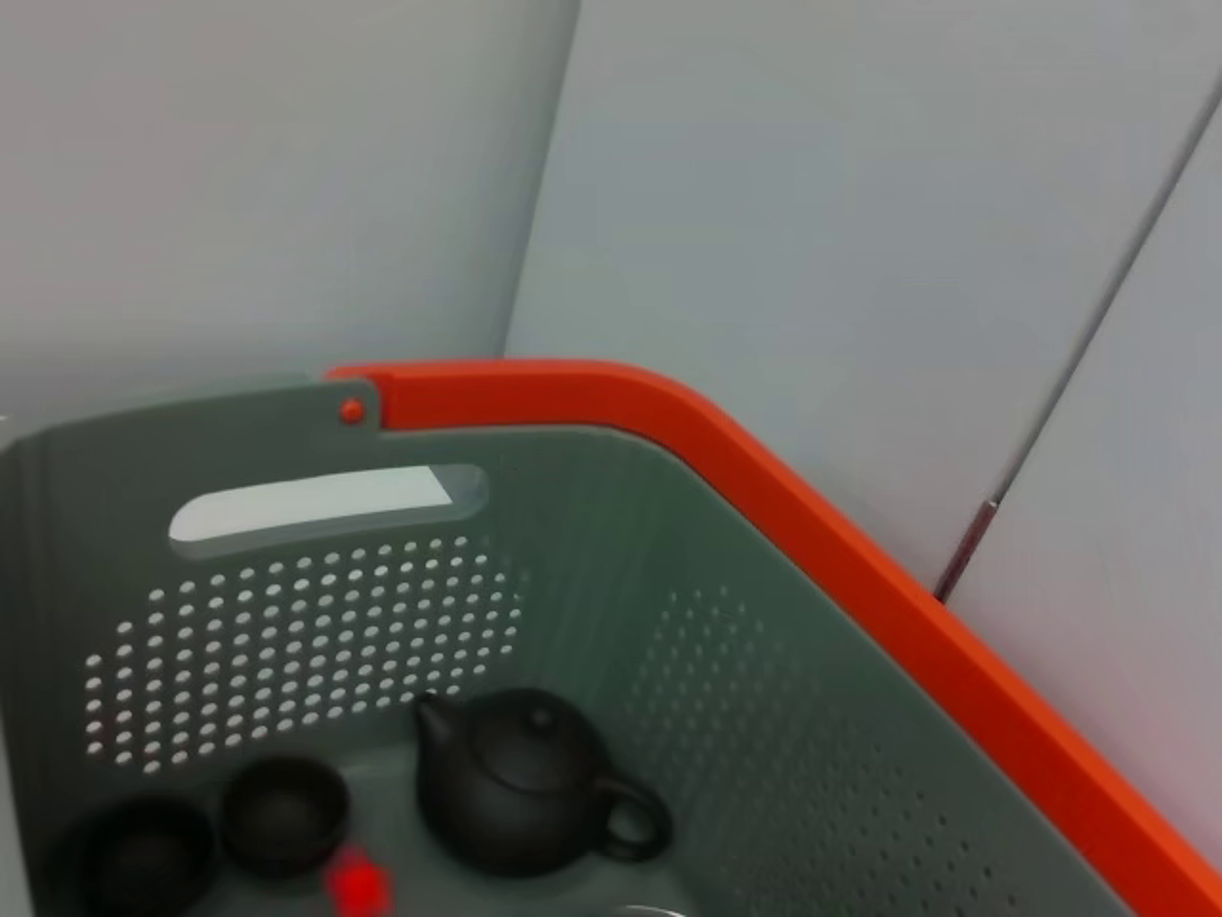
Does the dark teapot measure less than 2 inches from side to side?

no

